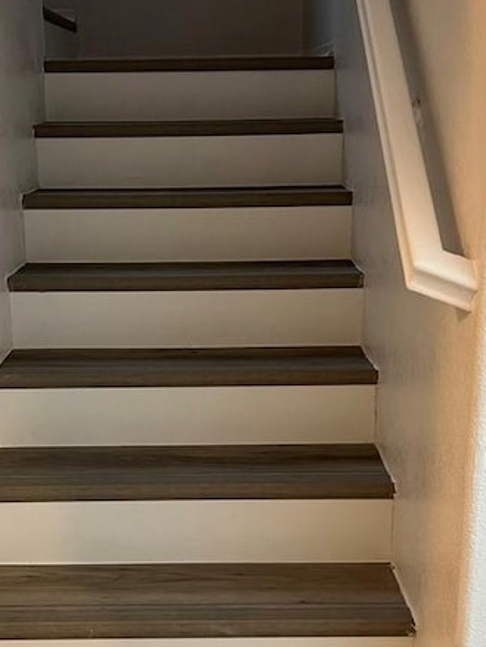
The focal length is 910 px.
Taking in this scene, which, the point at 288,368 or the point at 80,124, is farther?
the point at 80,124

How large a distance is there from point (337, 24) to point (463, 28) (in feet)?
5.28

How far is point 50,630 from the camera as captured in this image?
1683mm

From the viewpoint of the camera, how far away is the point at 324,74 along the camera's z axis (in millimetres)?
2922

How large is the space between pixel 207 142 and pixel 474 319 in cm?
152

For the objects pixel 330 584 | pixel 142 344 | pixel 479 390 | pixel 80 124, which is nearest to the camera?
pixel 479 390

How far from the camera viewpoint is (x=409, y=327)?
178 cm

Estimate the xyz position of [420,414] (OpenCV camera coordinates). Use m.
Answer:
(0.33, 0.17, 1.70)

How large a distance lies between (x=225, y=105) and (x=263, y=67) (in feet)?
0.66

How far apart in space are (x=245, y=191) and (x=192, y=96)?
54 cm

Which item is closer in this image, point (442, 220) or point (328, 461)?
point (442, 220)

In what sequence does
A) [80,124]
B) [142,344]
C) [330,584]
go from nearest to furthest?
[330,584]
[142,344]
[80,124]

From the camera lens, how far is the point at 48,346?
2330 millimetres

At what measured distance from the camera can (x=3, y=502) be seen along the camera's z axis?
1857 millimetres

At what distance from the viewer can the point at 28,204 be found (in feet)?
8.19

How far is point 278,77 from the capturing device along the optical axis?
2923mm

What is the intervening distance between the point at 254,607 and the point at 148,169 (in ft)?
4.71

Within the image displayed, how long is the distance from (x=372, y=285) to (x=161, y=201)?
0.66m

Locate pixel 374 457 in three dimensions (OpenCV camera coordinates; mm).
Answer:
(294, 300, 2028)

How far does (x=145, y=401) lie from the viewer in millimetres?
2091

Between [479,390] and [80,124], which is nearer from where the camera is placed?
[479,390]

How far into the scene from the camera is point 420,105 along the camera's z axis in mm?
1698

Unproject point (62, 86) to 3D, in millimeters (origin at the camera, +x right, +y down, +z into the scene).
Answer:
(-581, -760, 2939)
